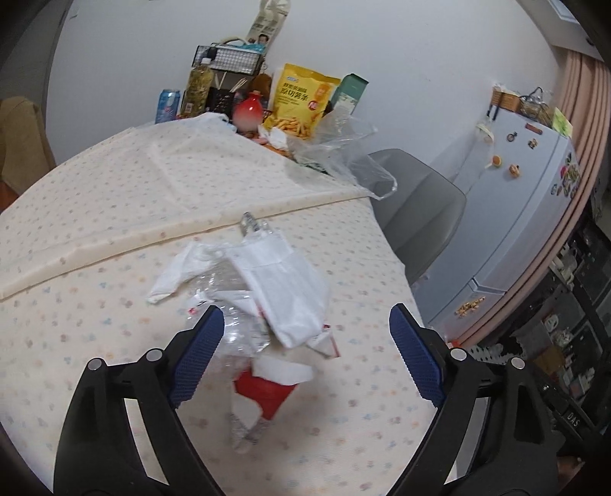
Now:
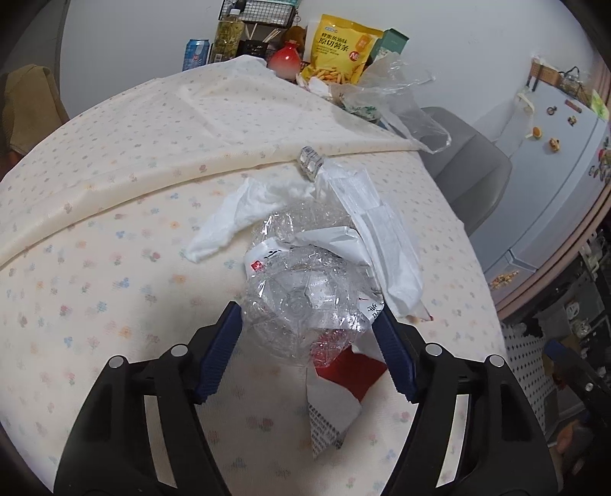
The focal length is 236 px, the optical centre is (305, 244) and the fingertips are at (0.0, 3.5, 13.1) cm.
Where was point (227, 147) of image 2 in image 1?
[182, 215]
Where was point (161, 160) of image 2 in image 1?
[131, 226]
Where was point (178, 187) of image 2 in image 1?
[145, 249]
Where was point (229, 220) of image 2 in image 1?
[177, 274]
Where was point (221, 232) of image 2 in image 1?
[171, 283]
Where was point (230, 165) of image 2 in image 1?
[184, 231]
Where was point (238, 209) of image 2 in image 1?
[183, 265]
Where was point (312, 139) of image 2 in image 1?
[256, 202]
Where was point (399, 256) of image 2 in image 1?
[292, 301]
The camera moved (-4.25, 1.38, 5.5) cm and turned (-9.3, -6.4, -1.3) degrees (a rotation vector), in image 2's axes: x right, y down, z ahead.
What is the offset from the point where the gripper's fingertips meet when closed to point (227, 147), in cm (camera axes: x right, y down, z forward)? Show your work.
Match in image 1: (182, 215)
Lens distortion: too large to triangulate
Depth ≈ 20.2 cm
Right of the camera ≈ -7.4 cm
Down from the camera ≈ -9.2 cm
From the fingertips = (right, down, depth) - fingertips = (-7.4, -9.2, 20.2) - (0.0, 3.5, 13.1) = (-7.4, -12.7, 7.1) cm
Between the fingers? no
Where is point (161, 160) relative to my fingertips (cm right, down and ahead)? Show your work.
Match in image 1: (131, 226)
Lens distortion: too large to triangulate
Depth ≈ 16.2 cm
Right of the camera ≈ -12.1 cm
Down from the camera ≈ -7.0 cm
From the fingertips = (right, down, depth) - fingertips = (-12.1, -7.0, 16.2) - (0.0, 3.5, 13.1) = (-12.1, -10.5, 3.1) cm
Between the fingers? no
